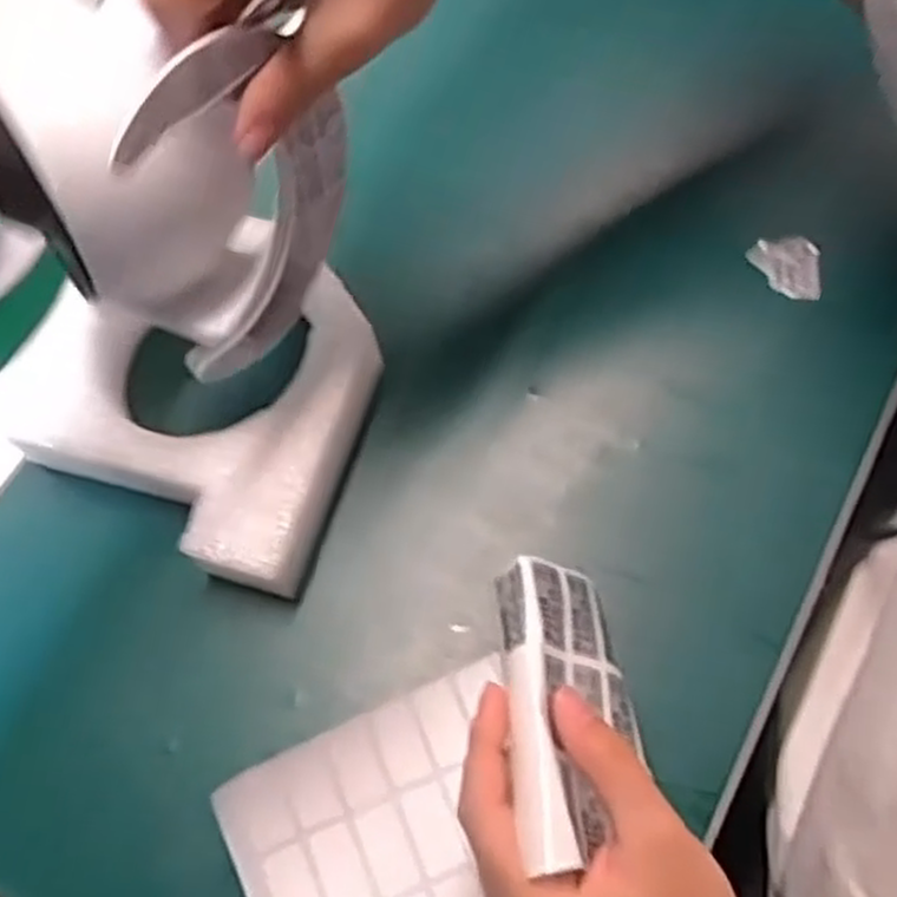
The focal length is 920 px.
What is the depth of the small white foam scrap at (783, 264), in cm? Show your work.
Edge pixels: (744, 256), (820, 256)
Physical size ≈ 3.7 cm
Size in pixels = 820 - 744 = 76 px
Depth = focal length × physical size / size in pixels = 920 × 3.7 / 76 = 44.8 cm
